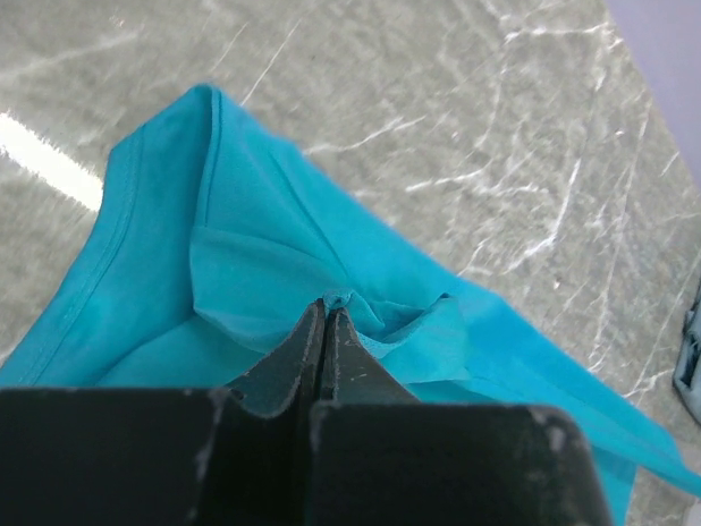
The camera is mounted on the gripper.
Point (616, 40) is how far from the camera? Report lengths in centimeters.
47
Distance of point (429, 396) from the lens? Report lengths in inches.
12
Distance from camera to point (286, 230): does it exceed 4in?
Yes
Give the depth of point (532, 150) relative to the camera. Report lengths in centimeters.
39
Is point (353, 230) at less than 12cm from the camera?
No
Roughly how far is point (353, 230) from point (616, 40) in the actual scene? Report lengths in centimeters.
41
